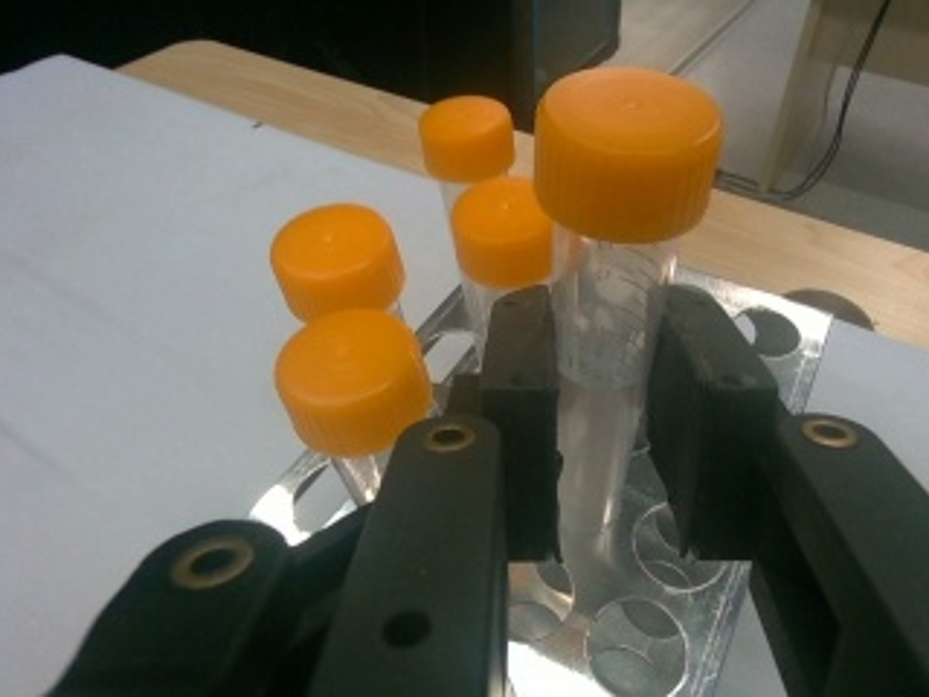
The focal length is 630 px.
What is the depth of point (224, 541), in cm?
6.0
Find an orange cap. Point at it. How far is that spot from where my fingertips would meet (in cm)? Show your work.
Where the fingertips would meet: at (606, 385), depth: about 11.2 cm
Orange cap: at (628, 123), depth: about 6.1 cm
Forward = object depth - fingertip depth = 6.1 - 11.2 = -5.1 cm
Right of the fingertips: about -0.2 cm
Down from the fingertips: about -2.8 cm
Straight-line distance = sqrt(forward^2 + right^2 + down^2) = sqrt((-5.1)^2 + (-0.2)^2 + (-2.8)^2) = 5.8 cm
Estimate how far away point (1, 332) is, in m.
0.27
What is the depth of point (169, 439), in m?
0.24
